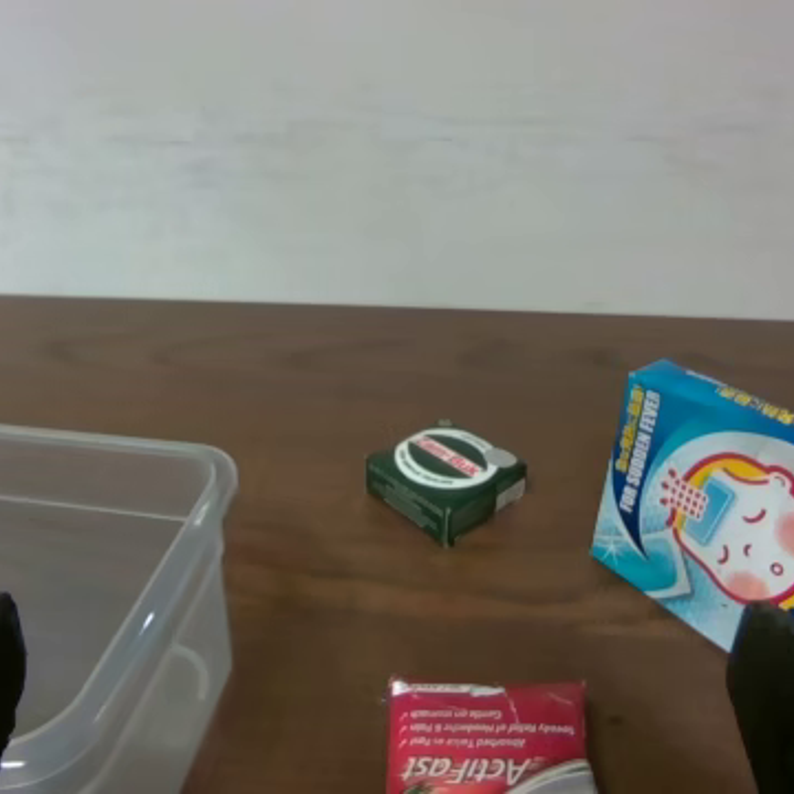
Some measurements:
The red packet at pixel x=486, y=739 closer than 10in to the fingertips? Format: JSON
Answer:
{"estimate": true}
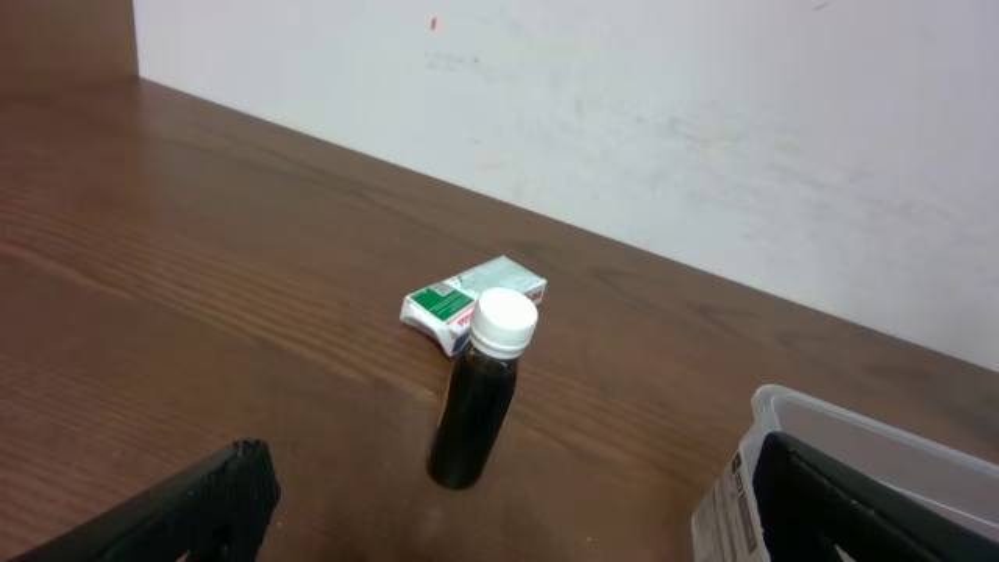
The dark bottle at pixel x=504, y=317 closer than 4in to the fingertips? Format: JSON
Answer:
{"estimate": false}
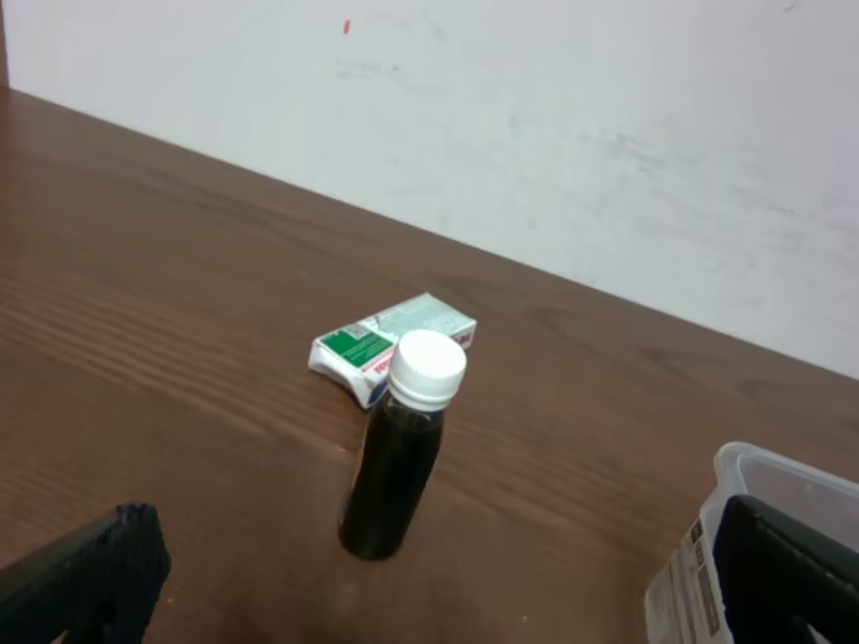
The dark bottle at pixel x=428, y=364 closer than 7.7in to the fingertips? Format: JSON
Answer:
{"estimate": true}
